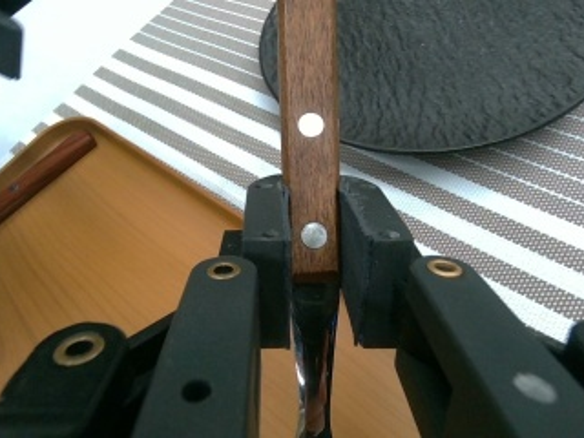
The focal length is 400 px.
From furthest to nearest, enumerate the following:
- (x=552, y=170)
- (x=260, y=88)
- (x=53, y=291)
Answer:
(x=260, y=88) → (x=53, y=291) → (x=552, y=170)

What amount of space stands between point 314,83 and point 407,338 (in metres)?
0.057

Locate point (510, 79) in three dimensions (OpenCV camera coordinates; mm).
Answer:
(121, -78, 222)

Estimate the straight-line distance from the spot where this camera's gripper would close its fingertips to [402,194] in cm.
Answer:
11.8

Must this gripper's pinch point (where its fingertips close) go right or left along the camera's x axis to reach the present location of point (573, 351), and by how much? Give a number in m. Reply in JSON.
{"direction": "right", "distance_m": 0.036}

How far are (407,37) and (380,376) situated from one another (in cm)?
21.1

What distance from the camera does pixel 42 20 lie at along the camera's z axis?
398 millimetres

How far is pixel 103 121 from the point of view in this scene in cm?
29.8

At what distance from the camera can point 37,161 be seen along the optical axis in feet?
0.928

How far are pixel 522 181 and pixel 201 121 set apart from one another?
201mm

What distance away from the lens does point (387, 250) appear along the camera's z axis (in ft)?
0.253

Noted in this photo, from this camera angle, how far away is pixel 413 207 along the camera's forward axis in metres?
0.211

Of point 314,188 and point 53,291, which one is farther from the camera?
point 53,291

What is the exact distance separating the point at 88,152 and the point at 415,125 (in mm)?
221

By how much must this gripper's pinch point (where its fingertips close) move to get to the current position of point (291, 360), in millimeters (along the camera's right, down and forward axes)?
(-6, 58, 69)

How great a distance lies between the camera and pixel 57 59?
0.355 meters

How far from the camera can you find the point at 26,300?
227 millimetres

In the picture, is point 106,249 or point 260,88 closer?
point 106,249

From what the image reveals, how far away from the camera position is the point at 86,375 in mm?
52

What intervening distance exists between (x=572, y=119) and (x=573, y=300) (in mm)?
104

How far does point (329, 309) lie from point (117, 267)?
0.171 meters

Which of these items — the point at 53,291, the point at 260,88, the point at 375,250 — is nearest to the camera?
the point at 375,250

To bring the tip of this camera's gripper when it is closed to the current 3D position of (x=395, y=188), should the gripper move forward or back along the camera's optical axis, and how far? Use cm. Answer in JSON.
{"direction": "forward", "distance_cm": 10.6}

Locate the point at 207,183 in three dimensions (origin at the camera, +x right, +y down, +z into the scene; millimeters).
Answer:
(-53, -22, 247)

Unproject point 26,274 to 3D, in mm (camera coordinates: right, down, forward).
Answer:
(-162, 34, 236)

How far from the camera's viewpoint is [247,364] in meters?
0.052

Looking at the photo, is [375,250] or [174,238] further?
[174,238]
